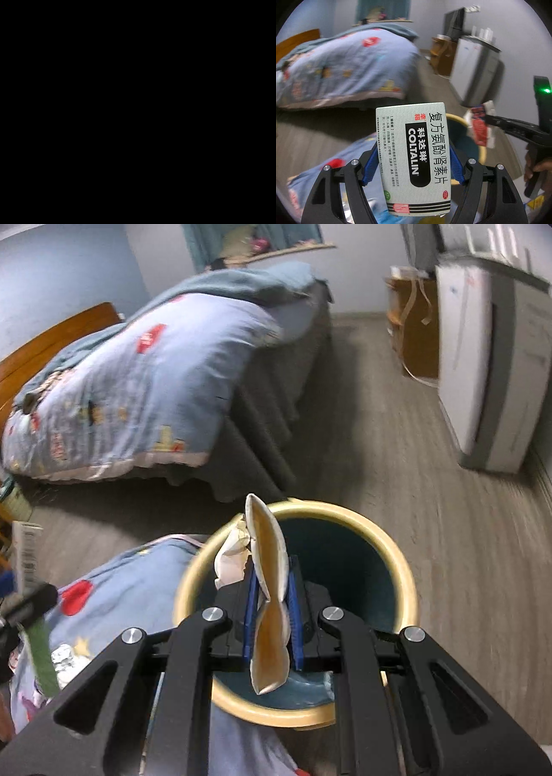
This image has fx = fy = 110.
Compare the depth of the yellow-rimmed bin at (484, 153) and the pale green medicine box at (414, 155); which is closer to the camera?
pale green medicine box
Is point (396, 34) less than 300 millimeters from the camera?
No.
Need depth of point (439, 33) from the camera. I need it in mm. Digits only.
2195
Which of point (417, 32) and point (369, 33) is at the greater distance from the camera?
point (417, 32)
